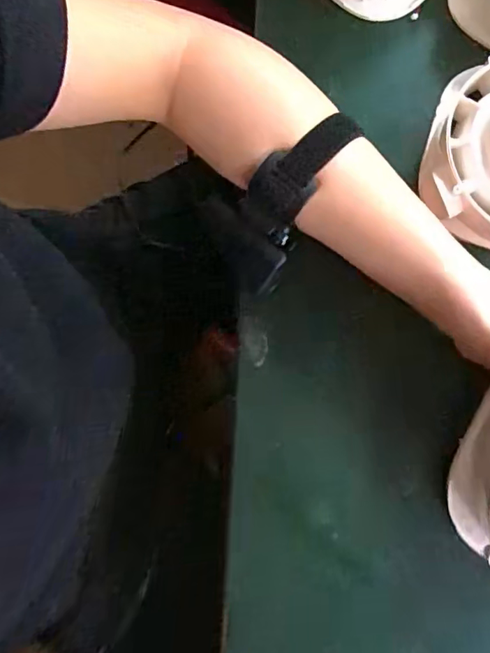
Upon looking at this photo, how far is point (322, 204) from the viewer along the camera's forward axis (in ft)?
0.981

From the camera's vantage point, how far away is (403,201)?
0.947ft

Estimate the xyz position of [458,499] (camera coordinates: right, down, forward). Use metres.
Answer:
(0.137, 0.098, 0.350)

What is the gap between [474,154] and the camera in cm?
30.2

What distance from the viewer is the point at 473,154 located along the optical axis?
30.2 cm

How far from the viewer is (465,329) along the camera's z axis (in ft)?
0.939

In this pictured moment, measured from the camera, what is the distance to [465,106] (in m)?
0.305

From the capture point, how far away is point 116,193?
58.2cm

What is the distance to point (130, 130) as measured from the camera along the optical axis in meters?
0.539

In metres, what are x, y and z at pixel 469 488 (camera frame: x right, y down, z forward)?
(0.144, 0.093, 0.351)

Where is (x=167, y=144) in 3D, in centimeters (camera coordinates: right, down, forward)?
(-8.2, -20.2, 54.8)

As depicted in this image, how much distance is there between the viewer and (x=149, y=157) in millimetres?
558
